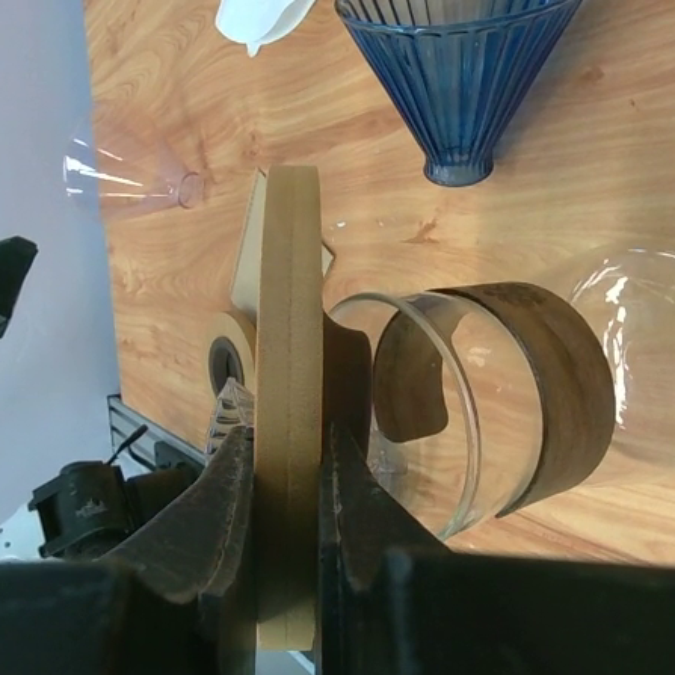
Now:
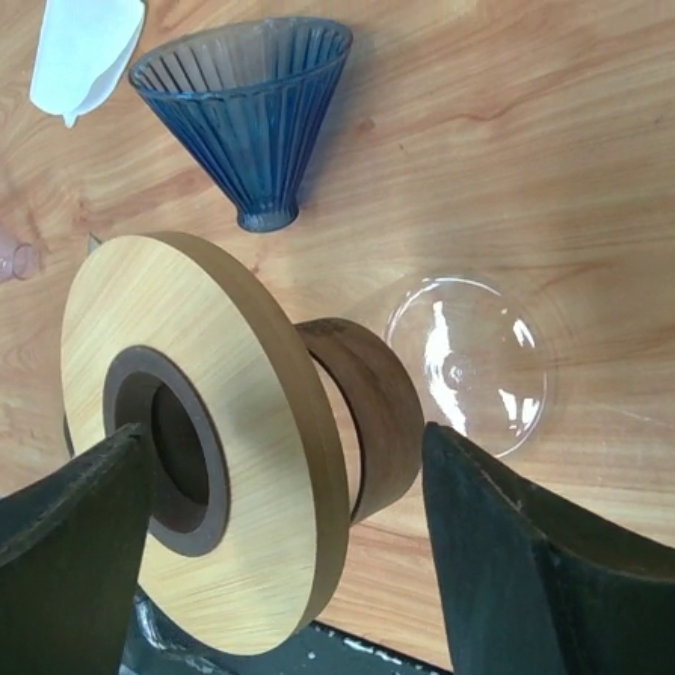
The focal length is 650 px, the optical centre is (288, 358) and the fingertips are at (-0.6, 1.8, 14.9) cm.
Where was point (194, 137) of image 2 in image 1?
[394, 73]
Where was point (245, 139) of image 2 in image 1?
[448, 81]
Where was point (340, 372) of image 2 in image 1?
[535, 350]
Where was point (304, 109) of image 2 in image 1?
[527, 51]
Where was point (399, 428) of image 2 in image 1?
[588, 422]
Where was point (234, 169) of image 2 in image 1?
[431, 113]
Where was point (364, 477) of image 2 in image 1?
[541, 468]
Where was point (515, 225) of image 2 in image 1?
out of view
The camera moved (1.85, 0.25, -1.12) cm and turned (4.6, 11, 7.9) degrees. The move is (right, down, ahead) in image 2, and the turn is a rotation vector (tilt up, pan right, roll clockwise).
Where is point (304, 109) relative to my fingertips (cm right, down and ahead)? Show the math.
Match in image 1: (527, 51)
Lens distortion: small
Without the rotation = (527, 51) rotated by (-4.6, -11, -7.9) degrees = (351, 105)
Parallax in x = 351 - 304 = 47 px
Pixels from centre = 351 - 288 = 63 px
Depth = (focal length * move right - pixels from centre * move ahead) / parallax = (650 * 1.85 - 63 * (-1.12)) / 47 = (1202.5 - (-70.56)) / 47 = 1273.06 / 47 = 27.1 cm
Right of the camera = (x - centre x) * depth / focal length = (304 - 288) * 27.1 / 650 = 0.7 cm
Down from the camera = (y - centre y) * depth / focal length = (109 - 358) * 27.1 / 650 = -10.4 cm
Offset = (right, down, depth) - fingertips = (0.7, -10.4, 27.1) - (-0.6, 1.8, 14.9) = (1.3, -12.2, 12.2) cm
Between the fingers? no
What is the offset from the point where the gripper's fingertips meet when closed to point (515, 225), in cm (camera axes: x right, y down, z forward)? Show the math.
Match in image 1: out of view, so can't triangulate
Depth by eye ~ 24.7 cm
Right of the camera = (x - centre x) * depth / focal length = (515 - 288) * 24.7 / 650 = 8.6 cm
Down from the camera = (y - centre y) * depth / focal length = (225 - 358) * 24.7 / 650 = -5.1 cm
Offset = (right, down, depth) - fingertips = (8.6, -5.1, 24.7) - (-0.6, 1.8, 14.9) = (9.2, -6.9, 9.8) cm
Between the fingers? no
